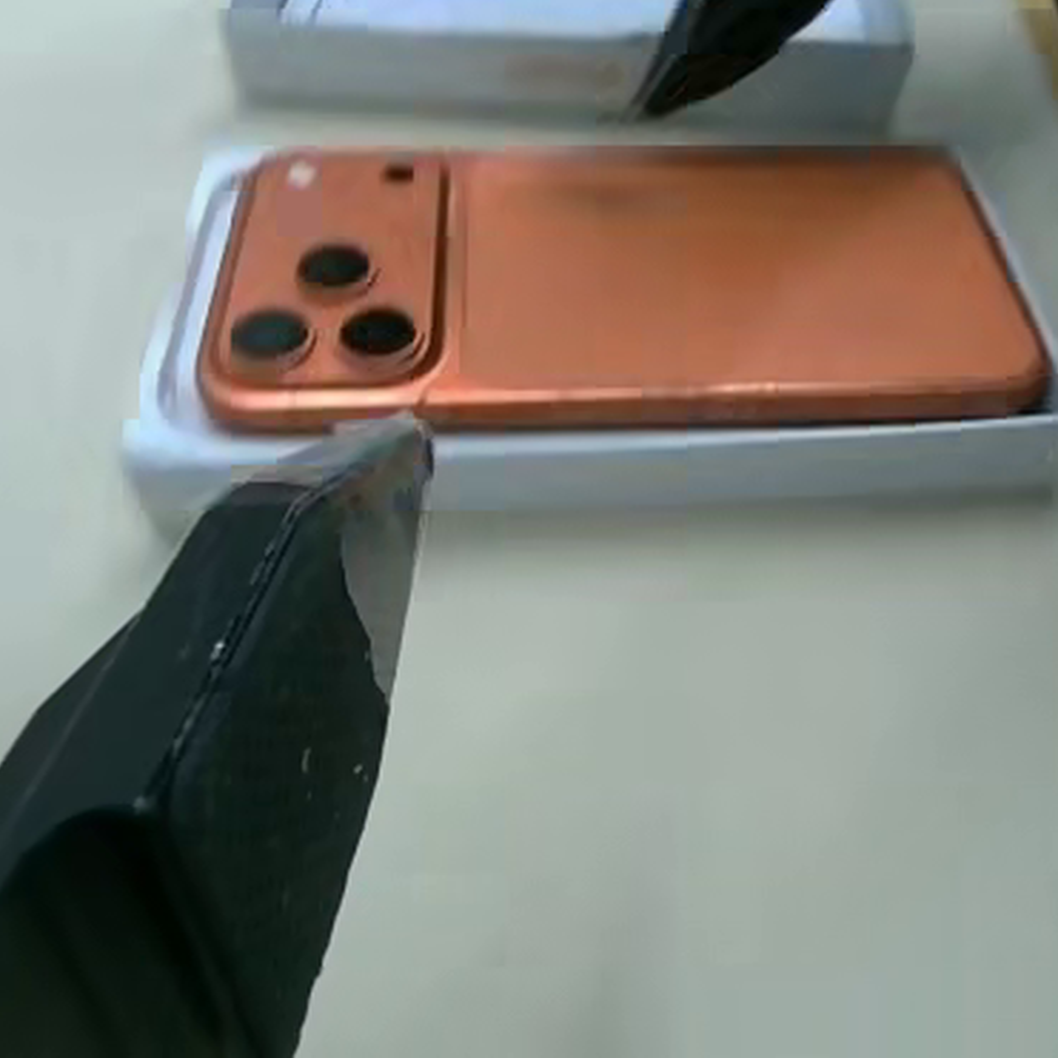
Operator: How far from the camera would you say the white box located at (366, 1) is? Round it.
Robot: 30 centimeters.
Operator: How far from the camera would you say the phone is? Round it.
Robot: 21 centimeters.
